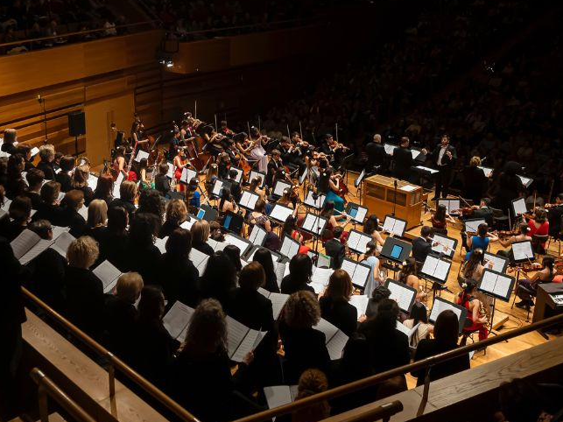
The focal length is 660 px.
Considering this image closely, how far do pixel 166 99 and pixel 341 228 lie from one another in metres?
10.4

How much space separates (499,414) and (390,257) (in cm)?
471

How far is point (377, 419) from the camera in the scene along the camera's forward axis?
3711 millimetres

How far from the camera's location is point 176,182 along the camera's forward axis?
12.6 m

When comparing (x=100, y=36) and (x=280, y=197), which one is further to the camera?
(x=100, y=36)

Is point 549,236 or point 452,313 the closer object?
point 452,313

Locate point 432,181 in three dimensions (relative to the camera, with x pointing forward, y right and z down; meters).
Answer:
(13.60, 3.01, -0.59)

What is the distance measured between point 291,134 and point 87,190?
33.4ft

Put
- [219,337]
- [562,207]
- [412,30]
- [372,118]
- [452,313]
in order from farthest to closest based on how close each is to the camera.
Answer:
[412,30] → [372,118] → [562,207] → [452,313] → [219,337]

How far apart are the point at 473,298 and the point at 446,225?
4.72 metres

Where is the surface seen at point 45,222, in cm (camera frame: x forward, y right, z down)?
(484, -175, 9)

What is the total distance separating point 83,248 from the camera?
4467 millimetres

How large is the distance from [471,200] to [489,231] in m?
1.63

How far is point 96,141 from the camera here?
16265mm

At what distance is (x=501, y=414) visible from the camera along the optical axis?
4.19m

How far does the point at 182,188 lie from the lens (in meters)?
12.3

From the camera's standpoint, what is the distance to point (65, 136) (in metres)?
15.3

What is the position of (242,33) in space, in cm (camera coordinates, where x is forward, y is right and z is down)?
(1905, -111, -510)

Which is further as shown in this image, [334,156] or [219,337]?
[334,156]

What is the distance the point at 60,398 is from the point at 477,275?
238 inches

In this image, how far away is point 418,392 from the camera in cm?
434

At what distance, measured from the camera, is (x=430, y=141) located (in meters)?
15.4

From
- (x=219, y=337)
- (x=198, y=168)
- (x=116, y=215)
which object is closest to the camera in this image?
(x=219, y=337)
